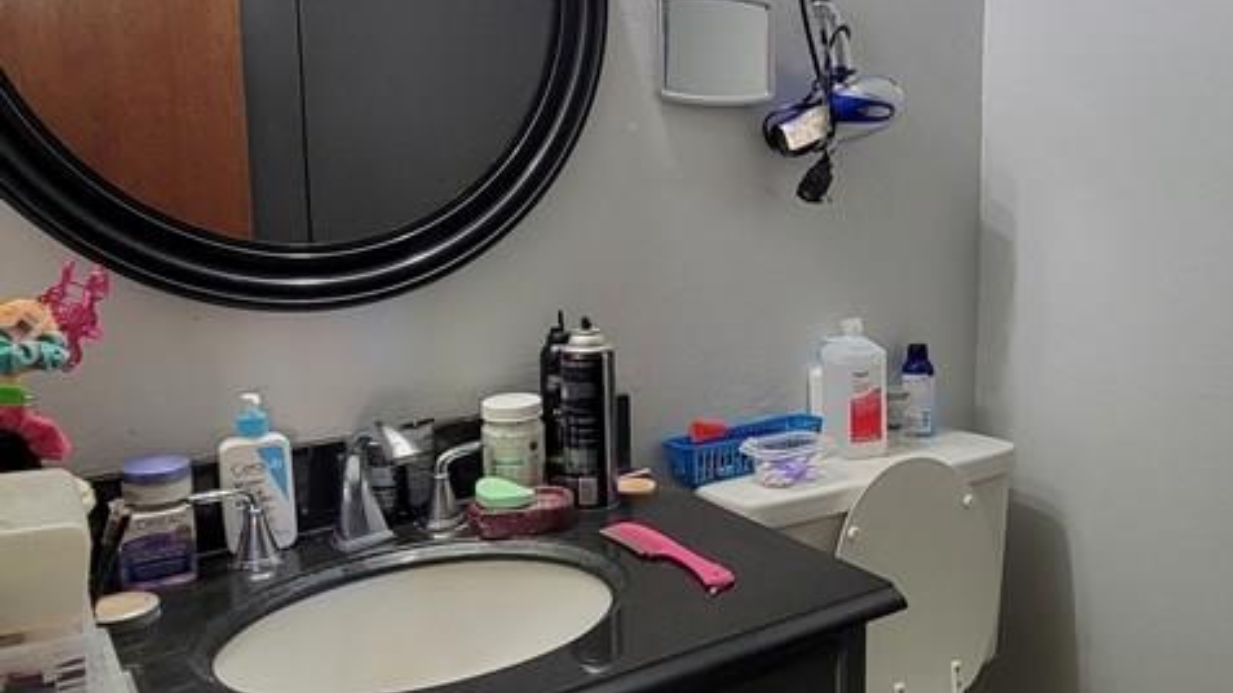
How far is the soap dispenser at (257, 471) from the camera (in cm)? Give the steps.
Edge pixels: (261, 398), (273, 543)
Real size ≈ 15.8 cm
Size in the image = √((273 − 261)² + (543 − 398)²) = 145 px
Focal length ≈ 1090 px
Depth = focal length × real size ÷ size in the image = 1090 × 15.8 ÷ 145 = 118.8 cm
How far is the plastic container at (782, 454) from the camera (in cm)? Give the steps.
Edge pixels: (742, 452), (823, 452)
Real size ≈ 11.6 cm
Size in the image = 823 − 742 = 81 px
Depth = focal length × real size ÷ size in the image = 1090 × 11.6 ÷ 81 = 156.1 cm
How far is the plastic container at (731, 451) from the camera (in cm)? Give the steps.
Edge pixels: (663, 469), (819, 424)
Real size ≈ 23.0 cm
Size in the image = √((819 − 663)² + (469 − 424)²) = 162 px
Depth = focal length × real size ÷ size in the image = 1090 × 23.0 ÷ 162 = 154.8 cm
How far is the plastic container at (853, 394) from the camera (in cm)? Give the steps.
Edge pixels: (854, 318), (854, 453)
Real size ≈ 20.6 cm
Size in the image = 453 − 318 = 135 px
Depth = focal length × real size ÷ size in the image = 1090 × 20.6 ÷ 135 = 166.3 cm
